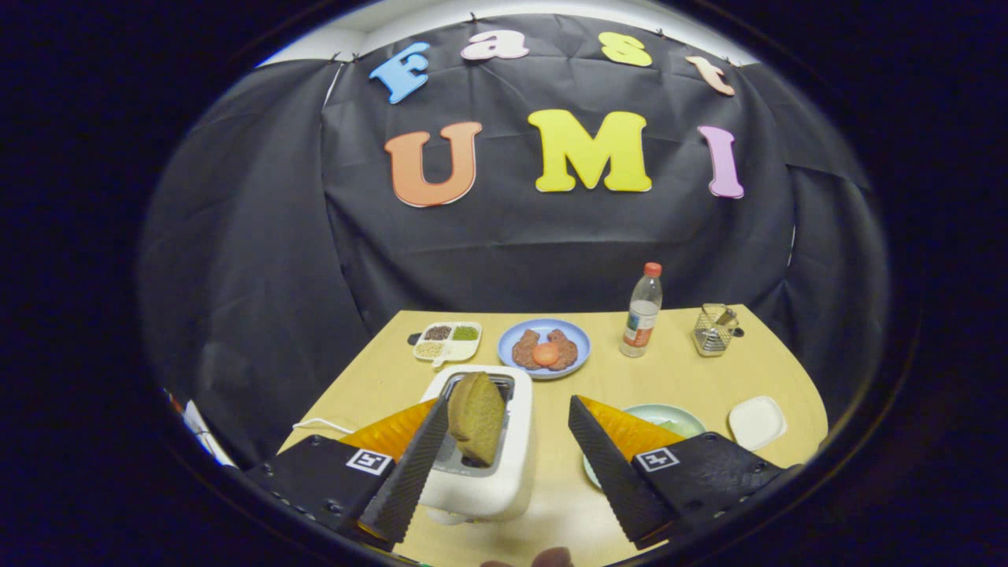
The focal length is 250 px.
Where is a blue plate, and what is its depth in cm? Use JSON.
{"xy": [540, 325], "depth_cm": 64.0}
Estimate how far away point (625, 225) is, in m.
0.710
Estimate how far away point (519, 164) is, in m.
0.680
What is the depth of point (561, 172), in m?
0.674
